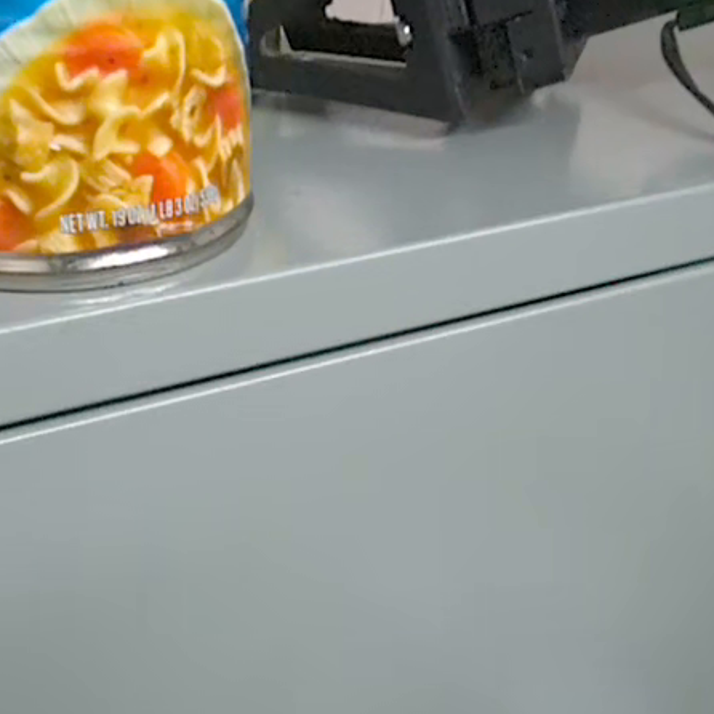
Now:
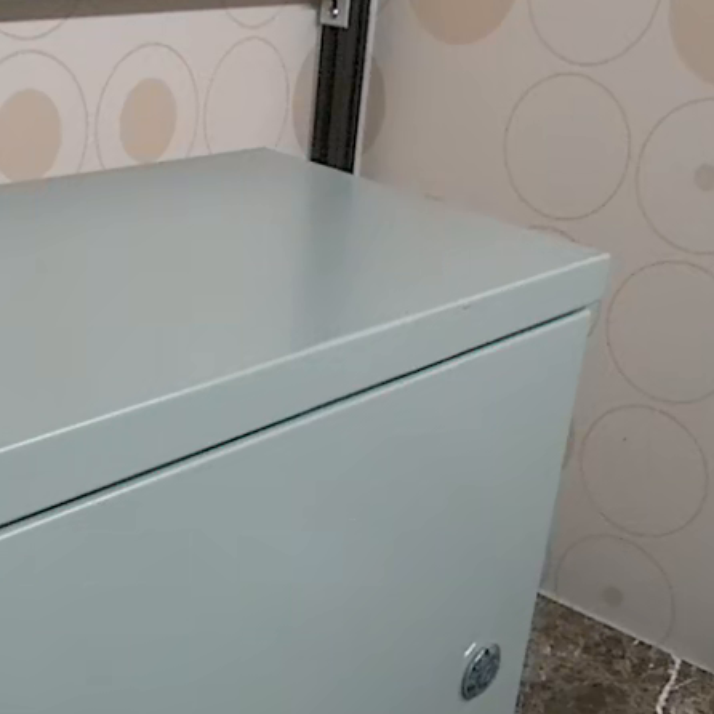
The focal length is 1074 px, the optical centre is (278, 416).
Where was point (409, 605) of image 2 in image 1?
out of view
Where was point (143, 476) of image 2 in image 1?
[625, 283]
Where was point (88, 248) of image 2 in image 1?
hidden
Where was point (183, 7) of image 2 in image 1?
out of view
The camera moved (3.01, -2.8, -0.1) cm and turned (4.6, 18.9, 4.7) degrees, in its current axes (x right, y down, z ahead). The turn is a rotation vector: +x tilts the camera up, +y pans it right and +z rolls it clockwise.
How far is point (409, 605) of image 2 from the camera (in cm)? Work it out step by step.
Same point in image 1: out of view, so can't triangulate
Depth by eye ≈ 42.3 cm
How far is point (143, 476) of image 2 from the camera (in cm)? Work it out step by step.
Same point in image 1: (625, 283)
Lens distortion: small, but non-square pixels can throw off triangulation
Depth by eye ≈ 29.5 cm
